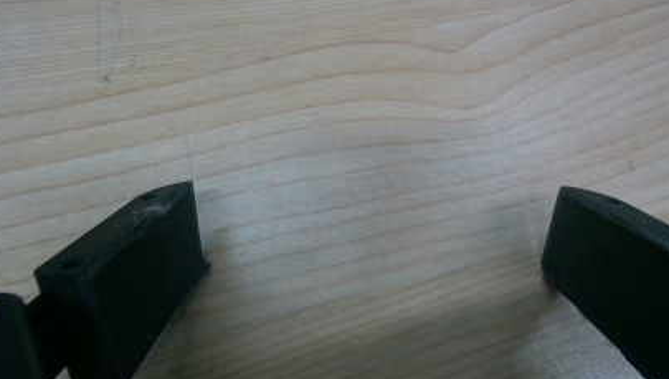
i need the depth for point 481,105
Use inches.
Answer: The camera is 4.7 inches from point 481,105.
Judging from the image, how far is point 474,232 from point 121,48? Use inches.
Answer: Roughly 5.4 inches in a straight line.
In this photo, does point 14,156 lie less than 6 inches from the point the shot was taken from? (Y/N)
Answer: Y
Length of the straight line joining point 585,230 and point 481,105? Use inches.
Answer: About 2.4 inches.
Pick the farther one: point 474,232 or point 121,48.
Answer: That's point 121,48.
